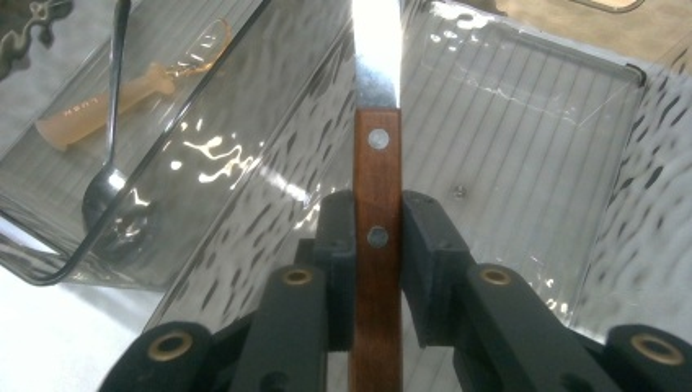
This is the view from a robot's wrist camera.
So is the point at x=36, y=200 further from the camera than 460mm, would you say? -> No.
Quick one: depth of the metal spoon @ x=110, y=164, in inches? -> Roughly 8.0in from the viewpoint.
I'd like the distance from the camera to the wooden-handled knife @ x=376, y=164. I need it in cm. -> The depth is 8.9cm.
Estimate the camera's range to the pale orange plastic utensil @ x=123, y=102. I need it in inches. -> That's 8.6in.
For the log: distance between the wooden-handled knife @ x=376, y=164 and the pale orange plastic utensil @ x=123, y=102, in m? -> Somewhere around 0.201m.
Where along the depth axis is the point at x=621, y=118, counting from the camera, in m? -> Looks like 0.210m.
